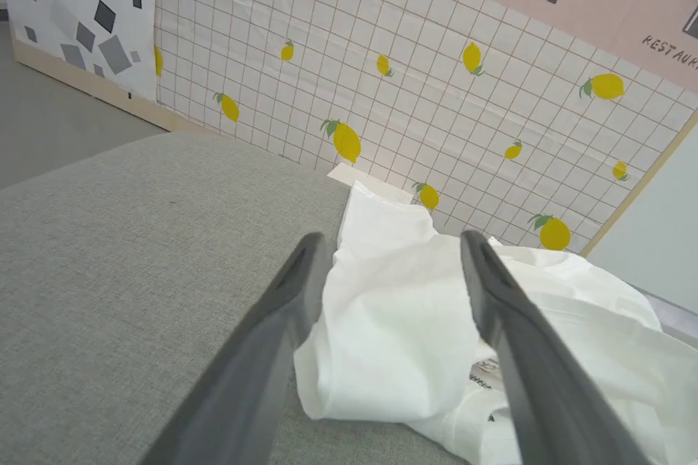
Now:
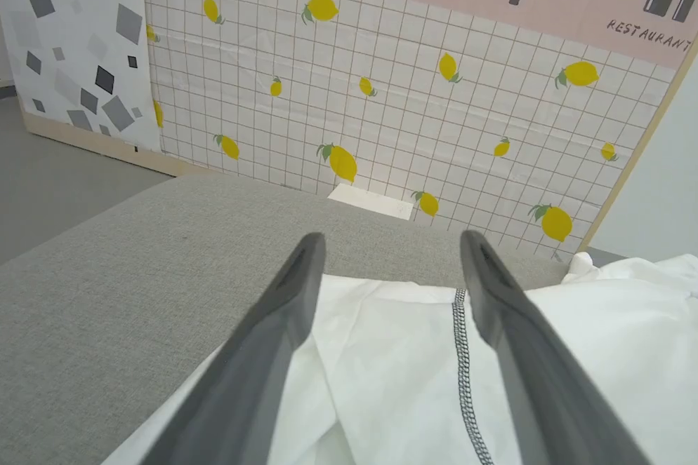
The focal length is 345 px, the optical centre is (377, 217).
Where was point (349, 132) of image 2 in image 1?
[358, 110]
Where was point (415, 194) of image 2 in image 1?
[416, 185]
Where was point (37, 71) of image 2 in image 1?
out of view
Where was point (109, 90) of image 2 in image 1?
[108, 28]
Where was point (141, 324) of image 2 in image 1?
[111, 299]
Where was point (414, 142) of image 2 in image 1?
[424, 131]
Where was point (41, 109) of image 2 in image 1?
[33, 38]
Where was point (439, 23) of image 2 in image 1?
[471, 9]
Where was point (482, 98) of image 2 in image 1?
[502, 96]
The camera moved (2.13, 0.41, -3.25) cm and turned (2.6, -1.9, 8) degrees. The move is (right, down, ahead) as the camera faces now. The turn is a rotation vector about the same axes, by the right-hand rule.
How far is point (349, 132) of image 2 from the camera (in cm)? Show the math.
Same point in image 1: (358, 110)
Lens distortion: small
Corrected for the turn = (358, 110) rotated by (-2.6, 1.9, -8) degrees = (356, 130)
Parallax in x = 356 - 349 = 7 px, too small to triangulate
Depth ≈ 91.4 cm
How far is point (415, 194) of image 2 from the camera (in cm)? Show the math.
Same point in image 1: (416, 185)
Lens distortion: small
Corrected for the turn = (416, 185) rotated by (-2.6, 1.9, -8) degrees = (424, 195)
Parallax in x = 424 - 415 = 9 px, too small to triangulate
Depth ≈ 95.7 cm
